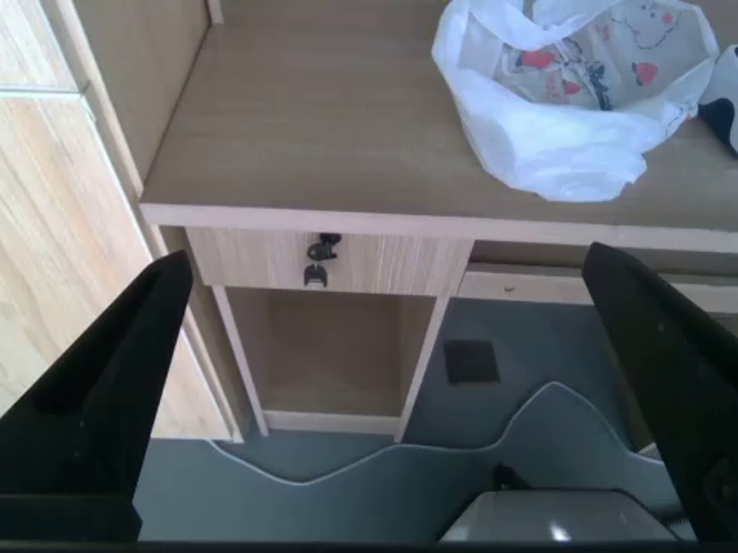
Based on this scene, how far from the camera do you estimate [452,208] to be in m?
0.485

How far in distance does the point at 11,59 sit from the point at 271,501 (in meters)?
0.865

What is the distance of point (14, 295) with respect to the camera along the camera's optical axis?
1.858 feet

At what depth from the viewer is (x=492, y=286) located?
58.5 cm

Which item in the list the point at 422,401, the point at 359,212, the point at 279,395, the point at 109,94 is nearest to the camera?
the point at 109,94

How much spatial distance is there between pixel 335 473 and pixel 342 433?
3.28 inches

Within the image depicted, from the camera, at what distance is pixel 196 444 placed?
3.349 feet

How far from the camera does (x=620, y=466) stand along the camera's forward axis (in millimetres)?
1055

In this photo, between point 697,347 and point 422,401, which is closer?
point 697,347

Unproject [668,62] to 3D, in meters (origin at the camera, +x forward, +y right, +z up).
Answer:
(0.598, 0.338, 0.243)

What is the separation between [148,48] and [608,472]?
1.093 m

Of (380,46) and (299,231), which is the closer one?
(299,231)

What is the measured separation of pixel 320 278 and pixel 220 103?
9.02 inches

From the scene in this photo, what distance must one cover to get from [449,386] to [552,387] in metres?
0.230

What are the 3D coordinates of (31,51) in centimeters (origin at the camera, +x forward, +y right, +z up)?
(34.5, -24.1, 16.1)

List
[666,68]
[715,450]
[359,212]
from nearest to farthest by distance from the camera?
[715,450]
[359,212]
[666,68]

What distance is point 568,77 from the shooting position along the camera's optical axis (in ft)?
2.053

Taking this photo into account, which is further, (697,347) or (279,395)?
(279,395)

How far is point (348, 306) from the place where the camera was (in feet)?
3.586

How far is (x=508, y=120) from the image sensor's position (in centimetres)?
46.9

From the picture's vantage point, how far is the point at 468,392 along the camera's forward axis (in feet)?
3.695

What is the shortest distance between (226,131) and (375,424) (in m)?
0.662

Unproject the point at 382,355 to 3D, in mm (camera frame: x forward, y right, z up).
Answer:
(1029, 24, -164)
